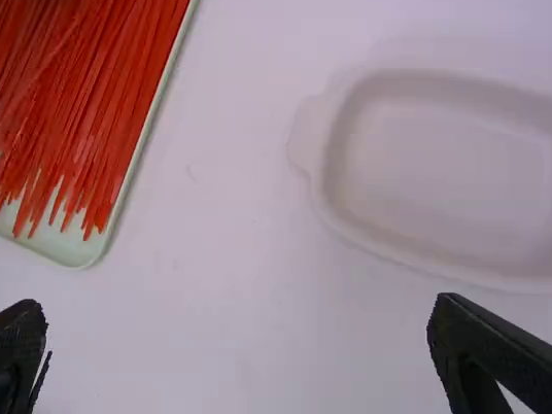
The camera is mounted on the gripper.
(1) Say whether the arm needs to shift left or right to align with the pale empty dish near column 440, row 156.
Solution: Confirmed: right.
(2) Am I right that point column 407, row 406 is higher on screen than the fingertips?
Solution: No.
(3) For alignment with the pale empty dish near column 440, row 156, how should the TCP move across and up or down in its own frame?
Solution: Move the gripper 161 mm to the right and 56 mm down.
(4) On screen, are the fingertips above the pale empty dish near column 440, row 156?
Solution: No.
